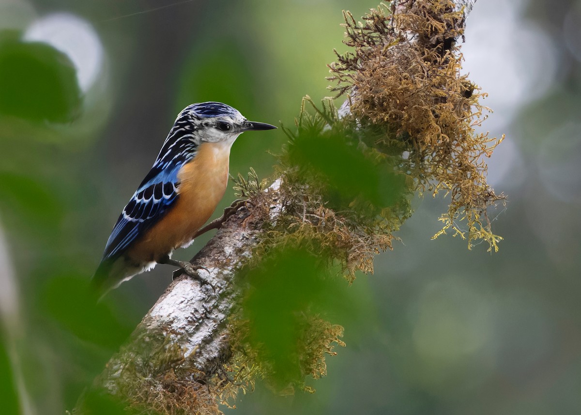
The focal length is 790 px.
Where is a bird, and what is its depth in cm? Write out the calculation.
Position in the image: (175, 194)
Opposite edges: (101, 297), (232, 109)
Size in pixels = √((232 - 101)² + (297 - 109)²) = 229 px
Actual size ≈ 11.3 cm
Distance from the camera = focal length · actual size / size in pixels = 790 · 11.3 / 229 = 39.0 cm
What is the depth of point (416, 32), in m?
0.38
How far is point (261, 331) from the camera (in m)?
0.23
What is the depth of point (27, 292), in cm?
20.8
